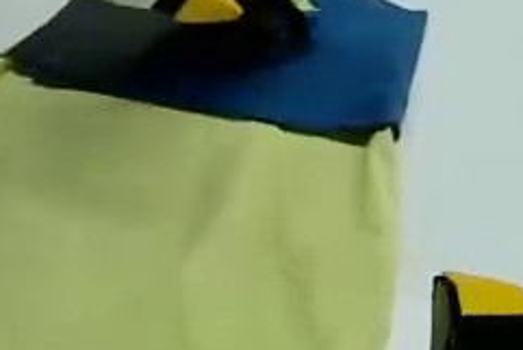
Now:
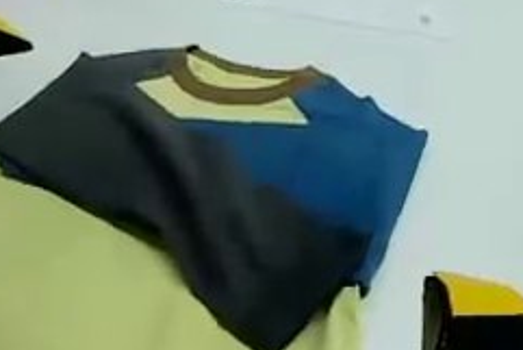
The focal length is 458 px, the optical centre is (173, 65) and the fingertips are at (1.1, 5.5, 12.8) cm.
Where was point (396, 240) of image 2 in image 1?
[413, 98]
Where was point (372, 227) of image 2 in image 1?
[390, 85]
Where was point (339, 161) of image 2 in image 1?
[351, 39]
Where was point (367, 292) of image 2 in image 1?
[399, 136]
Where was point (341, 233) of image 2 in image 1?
[364, 94]
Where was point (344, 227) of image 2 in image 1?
[365, 89]
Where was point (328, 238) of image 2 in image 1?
[353, 98]
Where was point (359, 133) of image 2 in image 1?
[364, 16]
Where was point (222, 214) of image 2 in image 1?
[253, 85]
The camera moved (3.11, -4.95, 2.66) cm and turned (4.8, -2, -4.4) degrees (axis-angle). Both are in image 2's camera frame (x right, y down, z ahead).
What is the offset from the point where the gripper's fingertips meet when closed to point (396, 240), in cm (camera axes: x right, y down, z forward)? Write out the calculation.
Same point in image 1: (413, 98)
Lens distortion: too large to triangulate
Estimated depth ≈ 24.2 cm
Right of the camera ≈ 13.6 cm
Down from the camera ≈ 10.6 cm
Offset = (right, down, depth) - fingertips = (13.6, 10.6, 24.2) - (1.1, 5.5, 12.8) = (12.5, 5.1, 11.4) cm
Between the fingers? no
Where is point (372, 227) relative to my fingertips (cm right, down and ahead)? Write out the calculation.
Same point in image 1: (390, 85)
Lens distortion: too large to triangulate
Estimated depth ≈ 24.2 cm
Right of the camera ≈ 11.8 cm
Down from the camera ≈ 9.6 cm
Offset = (right, down, depth) - fingertips = (11.8, 9.6, 24.2) - (1.1, 5.5, 12.8) = (10.7, 4.1, 11.4) cm
Between the fingers? no
